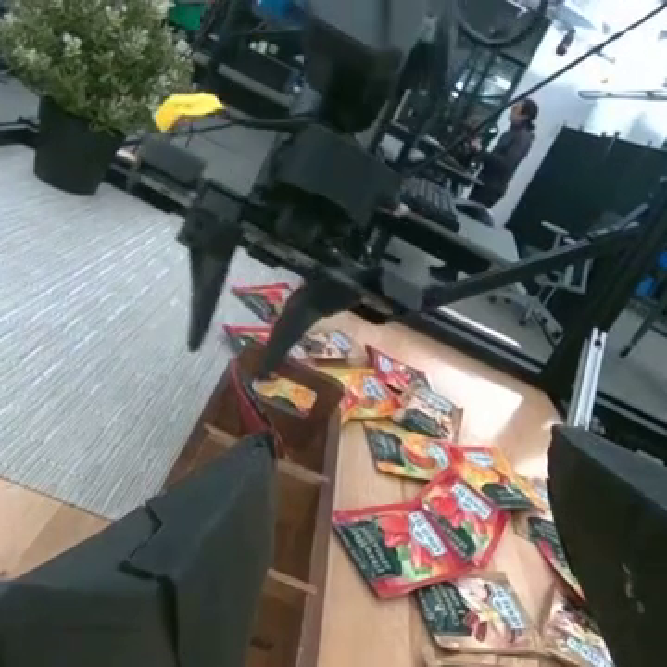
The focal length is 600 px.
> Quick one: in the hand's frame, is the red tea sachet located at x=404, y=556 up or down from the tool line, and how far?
18.8 cm down.
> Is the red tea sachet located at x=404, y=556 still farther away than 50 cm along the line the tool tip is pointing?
No.
